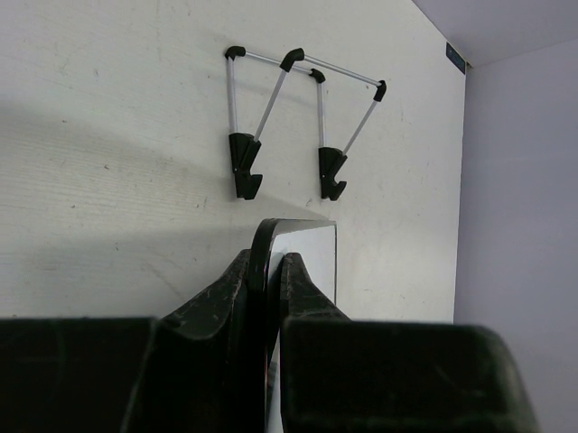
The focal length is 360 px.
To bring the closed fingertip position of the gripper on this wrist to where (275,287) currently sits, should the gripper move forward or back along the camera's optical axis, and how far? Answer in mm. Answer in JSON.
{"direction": "back", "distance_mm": 23}

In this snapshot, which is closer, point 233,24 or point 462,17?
point 233,24

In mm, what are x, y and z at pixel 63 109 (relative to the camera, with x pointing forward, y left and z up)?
(285, 178, 90)

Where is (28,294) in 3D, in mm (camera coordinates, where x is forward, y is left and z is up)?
(272, 197, -58)

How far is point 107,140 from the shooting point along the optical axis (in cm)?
30.8

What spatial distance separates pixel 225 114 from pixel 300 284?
1.058 feet

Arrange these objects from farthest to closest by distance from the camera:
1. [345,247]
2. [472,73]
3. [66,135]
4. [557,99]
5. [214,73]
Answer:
[472,73] > [557,99] > [345,247] > [214,73] > [66,135]

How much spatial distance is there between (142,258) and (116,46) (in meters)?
0.192

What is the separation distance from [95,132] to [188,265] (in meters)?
0.151

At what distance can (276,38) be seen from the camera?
437 mm

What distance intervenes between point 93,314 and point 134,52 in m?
0.237

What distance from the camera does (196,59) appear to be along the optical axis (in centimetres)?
36.5

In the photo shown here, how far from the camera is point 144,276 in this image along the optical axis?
1.089 feet

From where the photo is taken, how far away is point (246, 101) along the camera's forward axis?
1.340 ft

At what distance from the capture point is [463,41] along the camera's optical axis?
781 millimetres

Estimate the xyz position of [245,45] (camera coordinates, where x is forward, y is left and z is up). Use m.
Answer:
(0.406, 0.043, 0.201)

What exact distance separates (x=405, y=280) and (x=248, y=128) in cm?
42.2

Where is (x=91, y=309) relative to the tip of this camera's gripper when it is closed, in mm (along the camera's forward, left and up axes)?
(152, 158, -61)

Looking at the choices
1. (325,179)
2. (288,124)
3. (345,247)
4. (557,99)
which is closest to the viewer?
(288,124)

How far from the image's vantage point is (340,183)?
0.476 meters

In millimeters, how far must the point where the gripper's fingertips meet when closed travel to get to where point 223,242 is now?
248

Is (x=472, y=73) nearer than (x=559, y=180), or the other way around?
(x=559, y=180)

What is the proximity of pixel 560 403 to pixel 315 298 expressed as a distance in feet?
2.856

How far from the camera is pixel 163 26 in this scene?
1.120ft

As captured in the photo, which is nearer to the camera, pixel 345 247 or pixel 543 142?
pixel 345 247

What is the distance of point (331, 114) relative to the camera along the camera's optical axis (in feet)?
1.673

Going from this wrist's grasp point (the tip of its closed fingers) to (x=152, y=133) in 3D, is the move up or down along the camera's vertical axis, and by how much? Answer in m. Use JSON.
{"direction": "up", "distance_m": 0.098}
